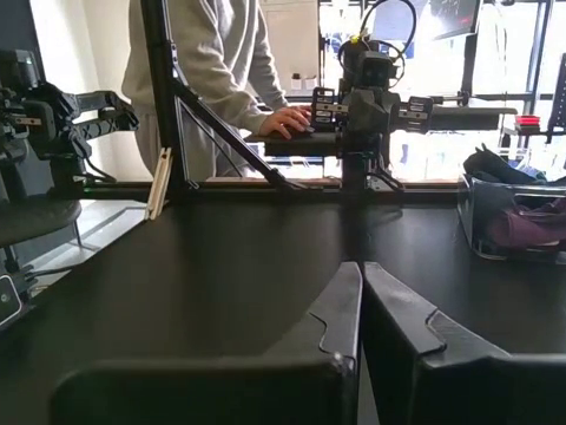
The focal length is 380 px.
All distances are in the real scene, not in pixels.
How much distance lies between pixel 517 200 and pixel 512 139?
2.357 m

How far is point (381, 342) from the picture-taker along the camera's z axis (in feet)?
0.256

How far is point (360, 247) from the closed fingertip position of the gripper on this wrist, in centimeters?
45.9

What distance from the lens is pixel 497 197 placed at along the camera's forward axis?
19.27 inches

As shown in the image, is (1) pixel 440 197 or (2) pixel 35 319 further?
(1) pixel 440 197

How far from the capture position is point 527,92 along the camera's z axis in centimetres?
333.4

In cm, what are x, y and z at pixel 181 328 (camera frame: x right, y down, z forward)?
(-10.1, 11.7, 39.8)

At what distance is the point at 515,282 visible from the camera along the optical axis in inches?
16.99

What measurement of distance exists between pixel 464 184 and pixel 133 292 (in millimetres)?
508

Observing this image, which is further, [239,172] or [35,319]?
[239,172]

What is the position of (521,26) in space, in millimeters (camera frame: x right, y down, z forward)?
(2106, -1647, 3153)

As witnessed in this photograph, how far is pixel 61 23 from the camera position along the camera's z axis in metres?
3.217

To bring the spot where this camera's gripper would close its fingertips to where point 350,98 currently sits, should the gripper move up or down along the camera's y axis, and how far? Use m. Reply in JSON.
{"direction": "up", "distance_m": 0.184}

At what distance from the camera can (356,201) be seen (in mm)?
759

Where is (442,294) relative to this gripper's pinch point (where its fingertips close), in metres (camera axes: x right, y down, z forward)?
(0.159, 0.075, 0.313)

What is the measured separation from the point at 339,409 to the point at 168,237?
623 millimetres

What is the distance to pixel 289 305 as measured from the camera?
16.69 inches

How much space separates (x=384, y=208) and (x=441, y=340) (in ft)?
2.236

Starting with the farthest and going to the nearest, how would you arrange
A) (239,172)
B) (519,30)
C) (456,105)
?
1. (519,30)
2. (456,105)
3. (239,172)

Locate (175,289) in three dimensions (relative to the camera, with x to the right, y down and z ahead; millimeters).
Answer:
(-127, 92, 475)

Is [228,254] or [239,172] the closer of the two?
[228,254]

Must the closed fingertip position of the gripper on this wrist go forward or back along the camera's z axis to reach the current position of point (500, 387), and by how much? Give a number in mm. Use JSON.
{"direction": "back", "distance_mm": 73}

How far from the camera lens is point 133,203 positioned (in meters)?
0.827

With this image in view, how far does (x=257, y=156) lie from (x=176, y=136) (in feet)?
0.526

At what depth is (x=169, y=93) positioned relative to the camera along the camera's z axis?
740 millimetres

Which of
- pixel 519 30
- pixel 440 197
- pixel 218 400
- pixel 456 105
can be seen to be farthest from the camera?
pixel 519 30

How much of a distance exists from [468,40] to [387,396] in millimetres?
1692
